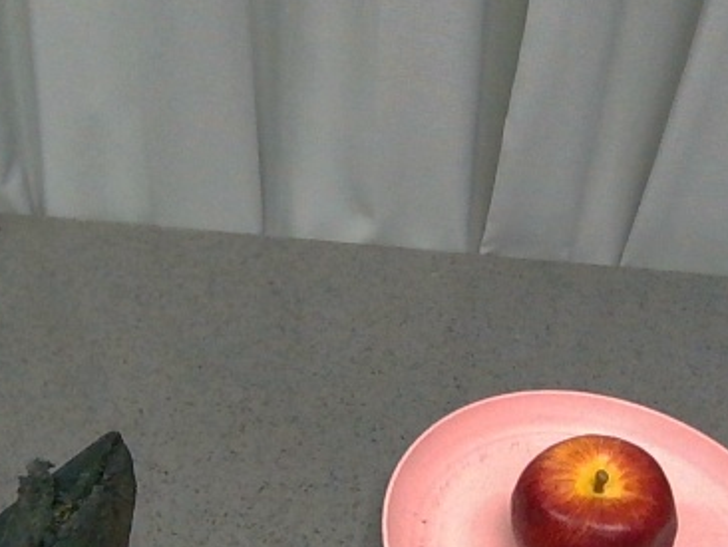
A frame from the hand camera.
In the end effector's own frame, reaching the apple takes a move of 9.0 cm to the right, 19.9 cm down and 20.3 cm forward.
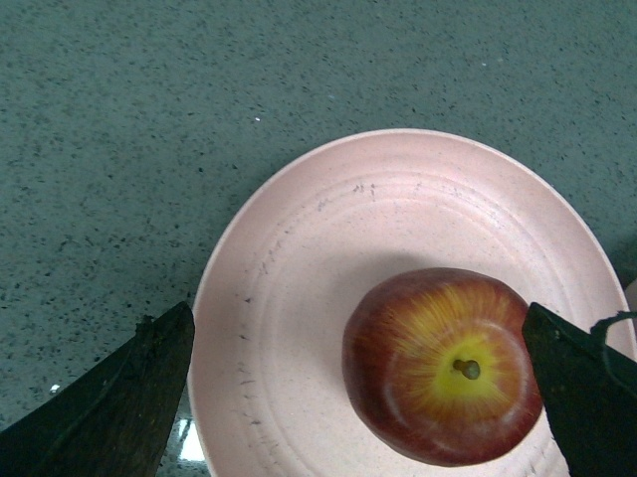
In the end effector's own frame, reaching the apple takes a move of 3.3 cm to the right, 4.3 cm down and 1.6 cm forward.
